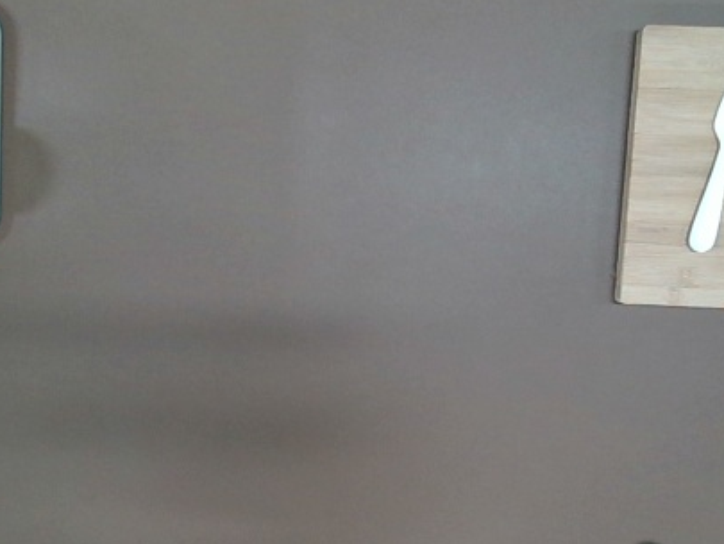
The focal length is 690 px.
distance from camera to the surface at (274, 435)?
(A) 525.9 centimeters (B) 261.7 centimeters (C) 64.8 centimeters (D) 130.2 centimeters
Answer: C
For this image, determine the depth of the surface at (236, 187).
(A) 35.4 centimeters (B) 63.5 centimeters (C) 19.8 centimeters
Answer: B
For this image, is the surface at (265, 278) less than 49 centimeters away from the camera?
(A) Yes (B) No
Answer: B
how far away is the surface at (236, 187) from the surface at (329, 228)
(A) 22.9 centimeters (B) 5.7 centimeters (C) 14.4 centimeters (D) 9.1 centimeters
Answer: D
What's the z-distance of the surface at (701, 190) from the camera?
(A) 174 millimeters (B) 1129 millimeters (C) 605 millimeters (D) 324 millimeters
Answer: C
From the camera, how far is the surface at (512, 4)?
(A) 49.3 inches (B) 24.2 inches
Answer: B
